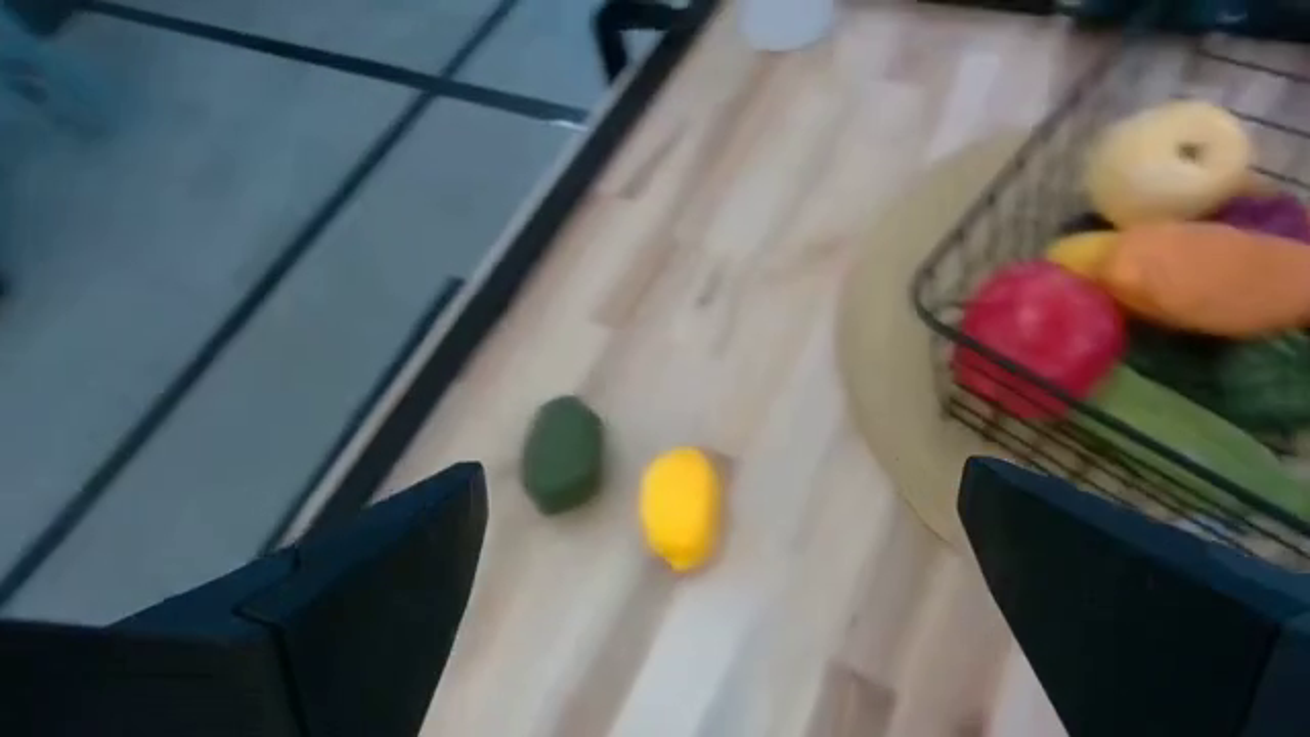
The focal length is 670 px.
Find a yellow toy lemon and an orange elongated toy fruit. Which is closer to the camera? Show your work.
Yellow toy lemon: pixel (680, 480), depth ≈ 38.7 cm
Orange elongated toy fruit: pixel (1212, 277), depth ≈ 31.3 cm
Compare the depths: 31.3 < 38.7
Answer: orange elongated toy fruit
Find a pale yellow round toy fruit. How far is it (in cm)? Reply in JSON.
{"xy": [1171, 154], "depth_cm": 35.8}
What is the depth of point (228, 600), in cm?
6.3
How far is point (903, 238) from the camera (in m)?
0.487
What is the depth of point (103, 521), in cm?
160.5
